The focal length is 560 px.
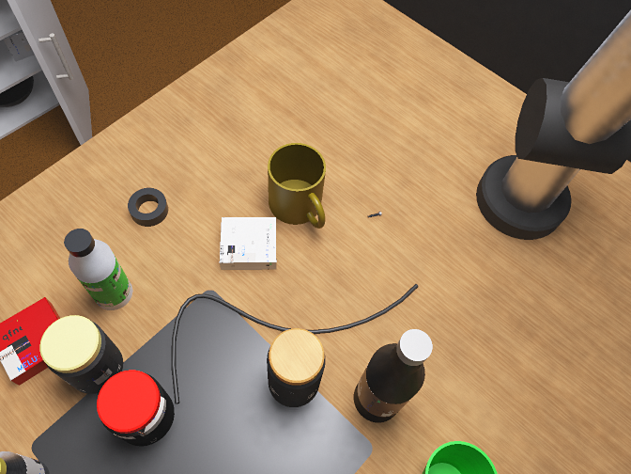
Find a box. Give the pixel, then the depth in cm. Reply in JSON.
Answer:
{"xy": [248, 244], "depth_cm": 78.4}

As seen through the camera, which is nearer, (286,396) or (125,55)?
(286,396)

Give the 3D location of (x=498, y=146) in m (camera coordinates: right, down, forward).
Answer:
(0.298, -0.148, 0.923)

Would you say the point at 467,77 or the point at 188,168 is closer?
the point at 188,168

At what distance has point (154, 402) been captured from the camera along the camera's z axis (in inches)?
23.96

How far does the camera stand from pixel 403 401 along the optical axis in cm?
59.6

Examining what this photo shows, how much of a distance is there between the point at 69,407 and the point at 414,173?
1.926 feet

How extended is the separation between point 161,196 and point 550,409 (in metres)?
0.605

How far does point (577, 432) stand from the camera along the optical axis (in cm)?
71.8

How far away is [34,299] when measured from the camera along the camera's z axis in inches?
29.73

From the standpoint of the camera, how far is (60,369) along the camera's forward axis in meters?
0.607

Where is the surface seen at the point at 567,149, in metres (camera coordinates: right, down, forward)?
(0.302, -0.105, 0.678)

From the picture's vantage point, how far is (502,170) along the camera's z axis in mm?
857

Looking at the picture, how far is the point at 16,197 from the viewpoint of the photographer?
2.710 feet

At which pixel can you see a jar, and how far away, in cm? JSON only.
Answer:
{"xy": [80, 353], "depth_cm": 61.6}

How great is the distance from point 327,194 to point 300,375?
336 millimetres

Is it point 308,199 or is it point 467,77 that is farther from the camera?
point 467,77

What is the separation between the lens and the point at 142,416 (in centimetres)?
60.2

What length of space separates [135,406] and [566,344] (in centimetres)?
56.2
